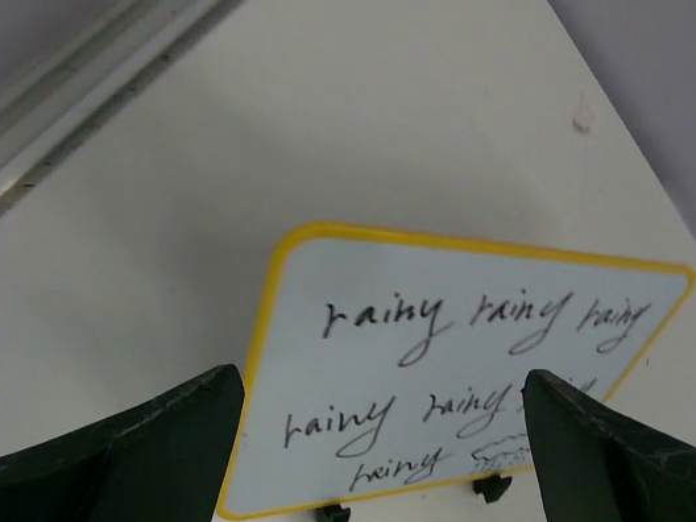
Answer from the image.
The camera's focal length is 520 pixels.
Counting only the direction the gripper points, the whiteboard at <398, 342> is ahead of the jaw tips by 85 millimeters.
